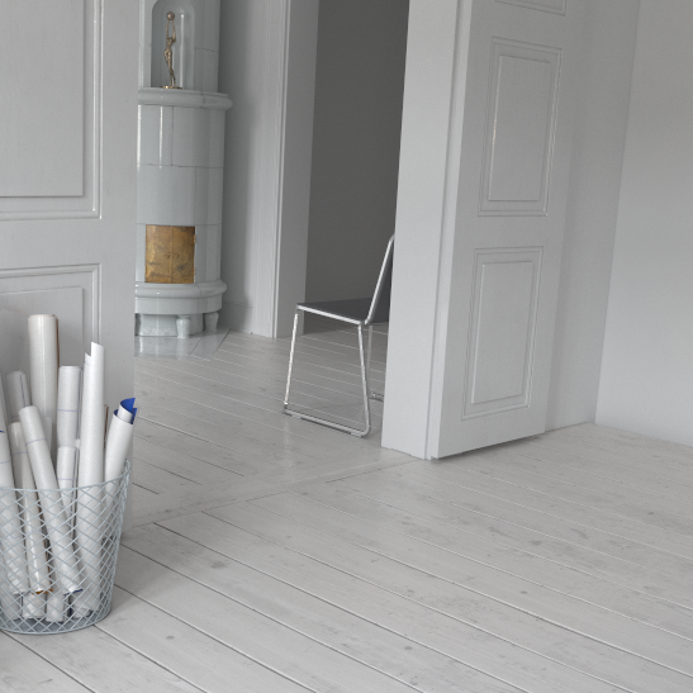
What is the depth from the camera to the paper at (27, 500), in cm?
254.7
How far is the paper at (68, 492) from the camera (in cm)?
260.3
